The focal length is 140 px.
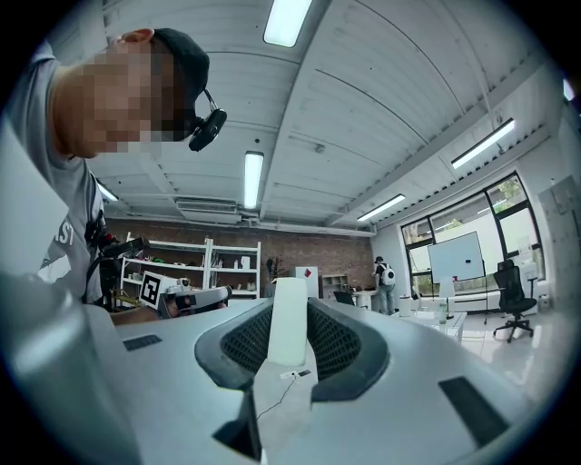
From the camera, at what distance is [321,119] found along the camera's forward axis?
1.25 meters

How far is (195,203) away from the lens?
8.177 feet

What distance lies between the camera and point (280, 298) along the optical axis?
3.61 inches

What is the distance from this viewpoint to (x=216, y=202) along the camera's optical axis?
258.2 cm

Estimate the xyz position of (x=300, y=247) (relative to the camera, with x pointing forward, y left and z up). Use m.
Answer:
(3.774, -0.255, -0.381)

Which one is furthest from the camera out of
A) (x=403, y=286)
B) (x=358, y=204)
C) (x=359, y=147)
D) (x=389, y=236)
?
(x=389, y=236)

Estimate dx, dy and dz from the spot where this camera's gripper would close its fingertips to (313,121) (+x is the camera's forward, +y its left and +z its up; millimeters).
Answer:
(1175, -253, 1315)

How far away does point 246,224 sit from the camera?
3345 millimetres

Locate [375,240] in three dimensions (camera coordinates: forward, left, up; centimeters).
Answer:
(446.5, -298.0, -23.1)

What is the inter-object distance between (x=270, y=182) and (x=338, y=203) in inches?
70.88

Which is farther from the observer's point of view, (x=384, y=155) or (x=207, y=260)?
(x=207, y=260)

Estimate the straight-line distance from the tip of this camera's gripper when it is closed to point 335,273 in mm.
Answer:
4124

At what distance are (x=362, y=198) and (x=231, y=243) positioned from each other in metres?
3.20

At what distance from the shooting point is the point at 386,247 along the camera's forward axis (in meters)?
4.02

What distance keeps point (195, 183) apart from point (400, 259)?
552.4 centimetres

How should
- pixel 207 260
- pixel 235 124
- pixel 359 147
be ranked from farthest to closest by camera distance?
pixel 207 260, pixel 359 147, pixel 235 124

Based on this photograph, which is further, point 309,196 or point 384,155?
point 309,196

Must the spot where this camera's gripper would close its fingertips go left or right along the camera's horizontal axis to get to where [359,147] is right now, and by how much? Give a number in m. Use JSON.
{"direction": "right", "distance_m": 0.931}

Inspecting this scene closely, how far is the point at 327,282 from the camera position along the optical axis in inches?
142.65

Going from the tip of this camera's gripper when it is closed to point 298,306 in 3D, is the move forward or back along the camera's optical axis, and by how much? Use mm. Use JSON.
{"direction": "back", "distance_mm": 20}

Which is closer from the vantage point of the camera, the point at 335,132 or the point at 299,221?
the point at 335,132

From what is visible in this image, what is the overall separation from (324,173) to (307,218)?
1.83 m

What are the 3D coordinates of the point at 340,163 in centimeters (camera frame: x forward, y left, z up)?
(190.3, -75.1, 108.1)

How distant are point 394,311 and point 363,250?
2162mm

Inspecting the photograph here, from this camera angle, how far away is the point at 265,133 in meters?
1.42

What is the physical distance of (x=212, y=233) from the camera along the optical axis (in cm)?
317.8

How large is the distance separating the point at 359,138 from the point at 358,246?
143.14 inches
